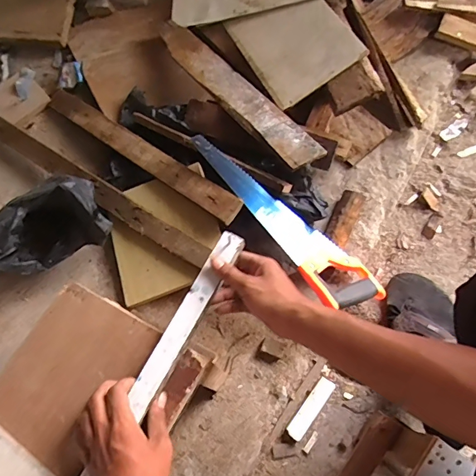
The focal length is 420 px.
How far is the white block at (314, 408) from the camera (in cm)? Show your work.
Opposite edges: (330, 380), (291, 437)
Actual size ~ 11.7 cm
Apparent size = sqrt((330 - 291)**2 + (437 - 380)**2) = 69 px
Distance from the camera = focal length * actual size / apparent size = 420 * 11.7 / 69 = 71.2 cm
